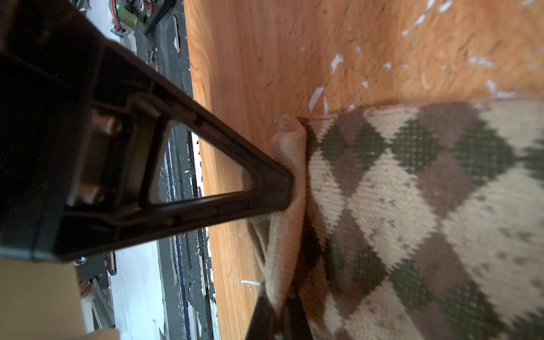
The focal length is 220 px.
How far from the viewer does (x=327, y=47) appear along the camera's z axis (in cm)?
9.3

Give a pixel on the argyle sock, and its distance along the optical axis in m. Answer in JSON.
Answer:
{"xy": [410, 198], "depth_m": 0.067}

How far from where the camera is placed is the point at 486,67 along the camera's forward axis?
2.35 inches

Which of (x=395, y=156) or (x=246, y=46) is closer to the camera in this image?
(x=395, y=156)

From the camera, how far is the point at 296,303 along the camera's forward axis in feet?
0.253

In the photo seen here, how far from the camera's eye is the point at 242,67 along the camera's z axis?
132 mm

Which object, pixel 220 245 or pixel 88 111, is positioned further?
pixel 220 245

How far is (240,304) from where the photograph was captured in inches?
6.09

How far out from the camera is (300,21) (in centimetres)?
10.1

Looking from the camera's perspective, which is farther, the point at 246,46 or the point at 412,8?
the point at 246,46

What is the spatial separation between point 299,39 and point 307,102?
2.8 cm

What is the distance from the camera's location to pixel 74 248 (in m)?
0.065

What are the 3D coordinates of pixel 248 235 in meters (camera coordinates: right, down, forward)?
(-0.015, 0.040, 0.142)

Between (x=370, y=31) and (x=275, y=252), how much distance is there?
0.090m

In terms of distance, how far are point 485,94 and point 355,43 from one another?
4.6 cm

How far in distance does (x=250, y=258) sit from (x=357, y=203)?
8.9 centimetres

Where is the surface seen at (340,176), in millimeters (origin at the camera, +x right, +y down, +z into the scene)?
(27, 2, 83)

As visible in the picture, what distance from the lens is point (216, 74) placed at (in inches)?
5.97
